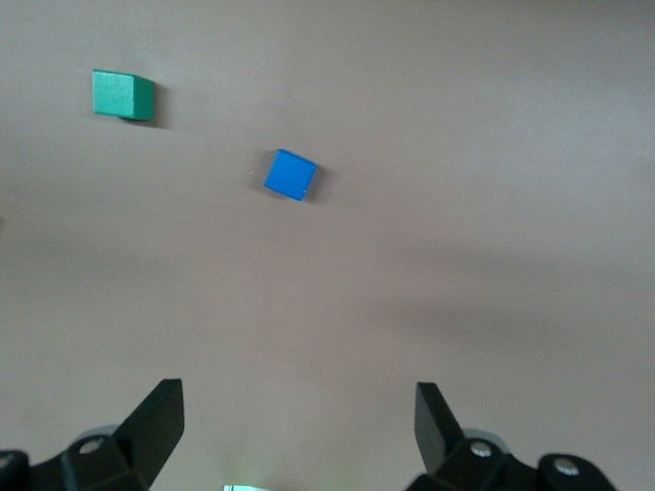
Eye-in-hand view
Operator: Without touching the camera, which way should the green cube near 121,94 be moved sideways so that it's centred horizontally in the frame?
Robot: right
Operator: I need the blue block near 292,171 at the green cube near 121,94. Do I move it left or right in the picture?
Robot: left
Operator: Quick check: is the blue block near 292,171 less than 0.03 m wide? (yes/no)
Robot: no
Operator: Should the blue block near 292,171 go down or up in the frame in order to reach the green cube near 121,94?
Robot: up
